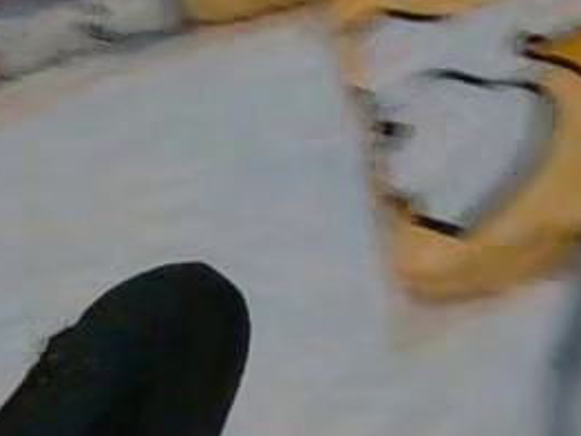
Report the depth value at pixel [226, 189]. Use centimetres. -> Around 46 centimetres
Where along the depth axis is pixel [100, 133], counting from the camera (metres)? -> Around 0.52 metres
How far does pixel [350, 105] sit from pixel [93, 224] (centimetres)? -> Around 14 centimetres
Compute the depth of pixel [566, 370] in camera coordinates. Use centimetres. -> Around 34 centimetres
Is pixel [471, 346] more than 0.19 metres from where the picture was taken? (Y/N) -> Y
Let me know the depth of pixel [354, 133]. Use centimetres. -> Around 46 centimetres
